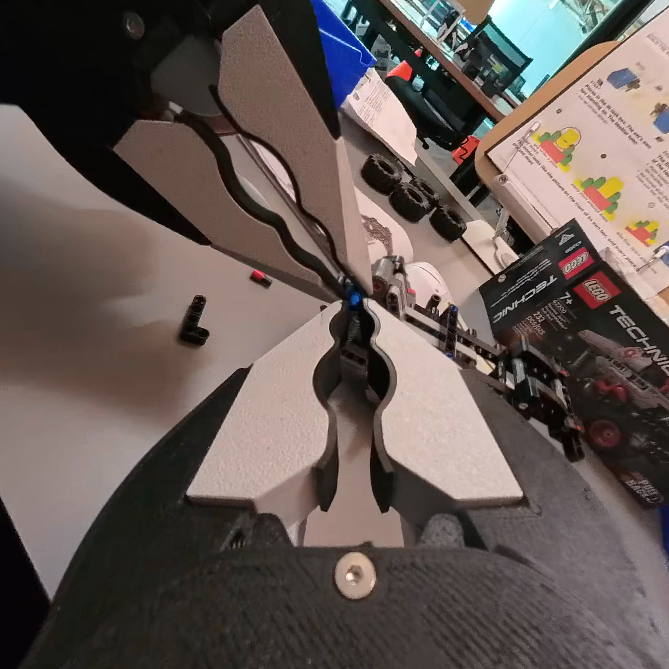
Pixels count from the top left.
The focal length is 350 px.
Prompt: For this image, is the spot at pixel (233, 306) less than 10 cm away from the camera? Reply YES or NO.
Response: NO

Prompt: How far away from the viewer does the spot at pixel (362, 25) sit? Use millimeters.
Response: Roughly 2331 mm

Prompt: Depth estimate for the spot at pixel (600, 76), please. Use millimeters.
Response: Roughly 435 mm

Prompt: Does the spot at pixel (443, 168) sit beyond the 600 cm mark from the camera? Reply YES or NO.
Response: NO

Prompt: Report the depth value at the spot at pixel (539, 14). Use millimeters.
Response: Roughly 4626 mm

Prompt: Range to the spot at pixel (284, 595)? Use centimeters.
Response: Roughly 4.8 cm

